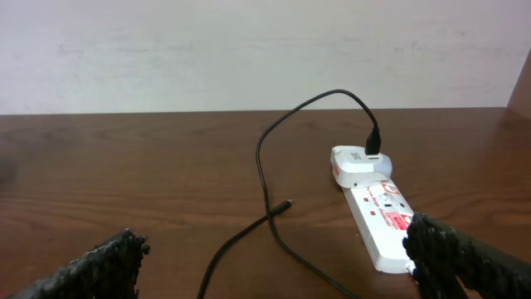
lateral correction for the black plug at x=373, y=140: right
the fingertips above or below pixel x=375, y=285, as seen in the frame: above
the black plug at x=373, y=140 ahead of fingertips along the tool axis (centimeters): 23.9
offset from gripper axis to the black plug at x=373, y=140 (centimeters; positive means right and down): [13.7, 6.0]
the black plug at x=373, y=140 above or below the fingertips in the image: above
